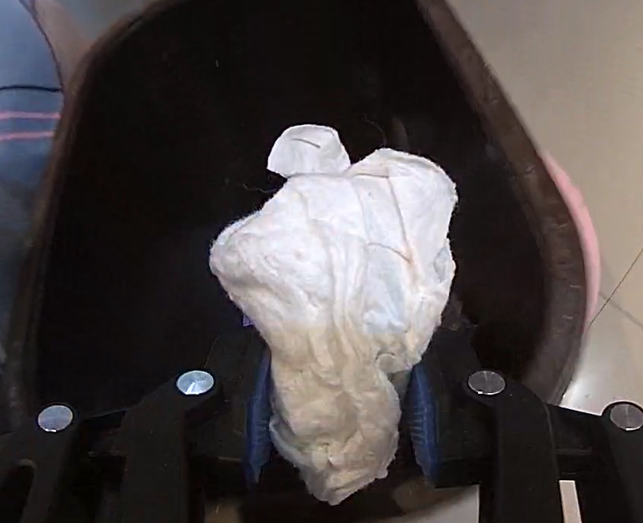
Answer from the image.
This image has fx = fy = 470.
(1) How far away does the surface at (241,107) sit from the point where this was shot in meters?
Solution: approximately 0.334 m
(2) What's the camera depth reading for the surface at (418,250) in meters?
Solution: approximately 0.098 m
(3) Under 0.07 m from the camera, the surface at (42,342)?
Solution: nope
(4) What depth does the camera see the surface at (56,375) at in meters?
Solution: approximately 0.170 m
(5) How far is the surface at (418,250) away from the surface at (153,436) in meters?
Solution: approximately 0.063 m
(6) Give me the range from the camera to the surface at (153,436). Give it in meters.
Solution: approximately 0.068 m
